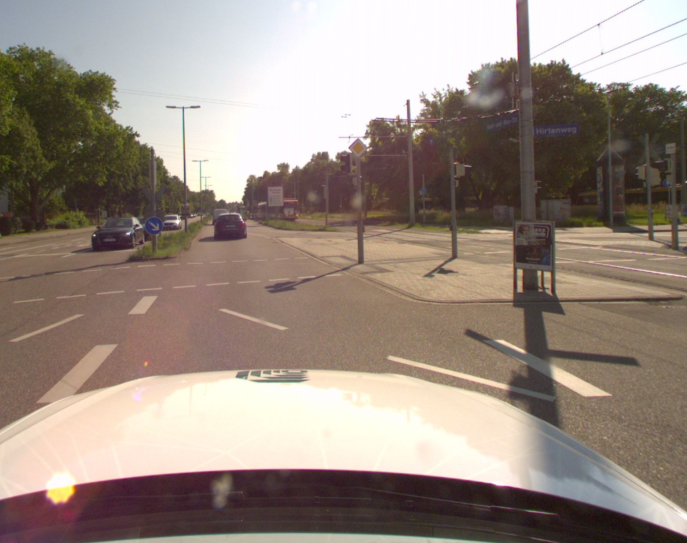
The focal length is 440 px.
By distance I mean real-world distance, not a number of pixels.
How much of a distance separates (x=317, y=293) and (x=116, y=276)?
5195 millimetres

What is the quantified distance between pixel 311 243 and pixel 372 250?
4231 millimetres

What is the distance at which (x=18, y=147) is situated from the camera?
28.7 metres

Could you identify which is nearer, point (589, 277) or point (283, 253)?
point (589, 277)

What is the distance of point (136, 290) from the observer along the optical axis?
8001mm

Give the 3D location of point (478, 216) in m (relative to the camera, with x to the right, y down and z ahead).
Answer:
(10.73, -4.67, 38.57)

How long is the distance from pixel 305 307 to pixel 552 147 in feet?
173

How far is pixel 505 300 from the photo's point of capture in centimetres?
786

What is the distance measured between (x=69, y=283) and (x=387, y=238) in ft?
56.6

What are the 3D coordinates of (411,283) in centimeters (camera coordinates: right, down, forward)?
(124, 20, 917)

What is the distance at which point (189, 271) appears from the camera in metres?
10.5

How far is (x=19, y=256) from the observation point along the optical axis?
15938 millimetres

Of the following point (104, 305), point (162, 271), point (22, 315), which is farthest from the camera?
point (162, 271)

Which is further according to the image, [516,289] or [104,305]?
[516,289]

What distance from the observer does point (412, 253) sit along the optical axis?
15799 mm

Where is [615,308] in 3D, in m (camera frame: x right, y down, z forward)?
(3.97, 0.46, 7.62)

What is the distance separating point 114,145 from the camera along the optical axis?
43301 millimetres

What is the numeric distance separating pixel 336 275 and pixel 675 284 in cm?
673

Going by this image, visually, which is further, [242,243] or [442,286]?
[242,243]

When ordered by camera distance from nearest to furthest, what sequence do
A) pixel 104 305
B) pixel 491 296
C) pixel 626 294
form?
pixel 104 305 < pixel 491 296 < pixel 626 294

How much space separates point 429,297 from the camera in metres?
7.76

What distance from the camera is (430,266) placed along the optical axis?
12.2 meters

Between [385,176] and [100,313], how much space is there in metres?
56.3
